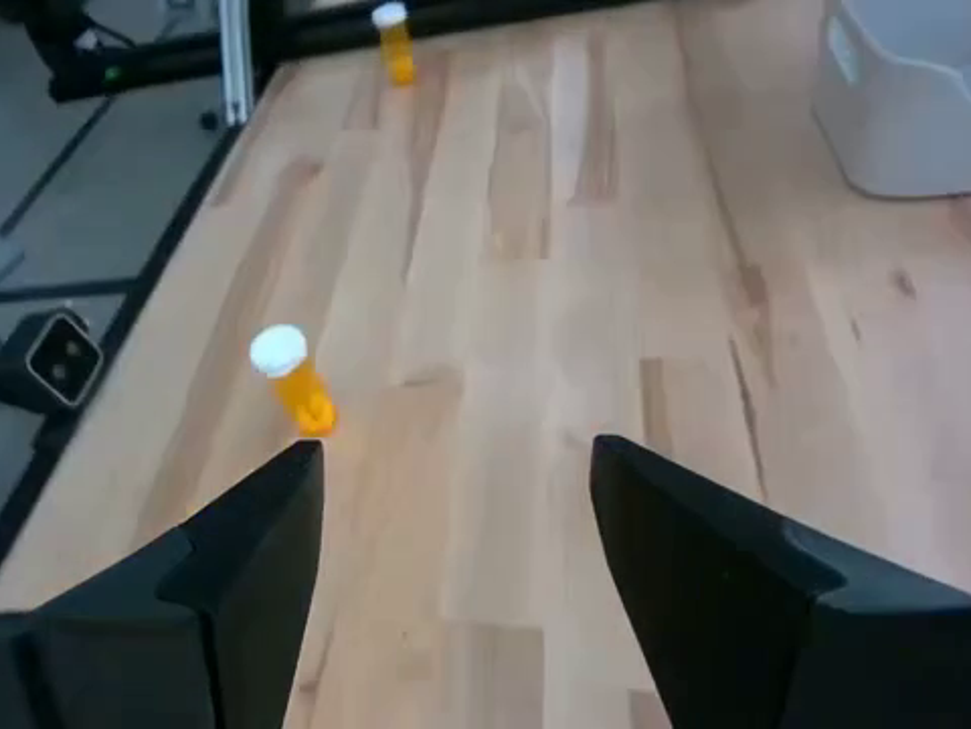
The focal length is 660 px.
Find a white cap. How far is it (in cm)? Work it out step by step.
Location: (280, 347)
Edge pixels: (258, 370), (298, 329)
Span in pixels = sqrt((298 - 258)^2 + (370 - 329)^2) = 57 px
True span ≈ 2.6 cm
Depth = focal length * true span / span in pixels = 660 * 2.6 / 57 = 30.1 cm
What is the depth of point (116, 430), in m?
0.380
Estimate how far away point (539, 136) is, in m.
0.473
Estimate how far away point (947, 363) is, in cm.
28.4
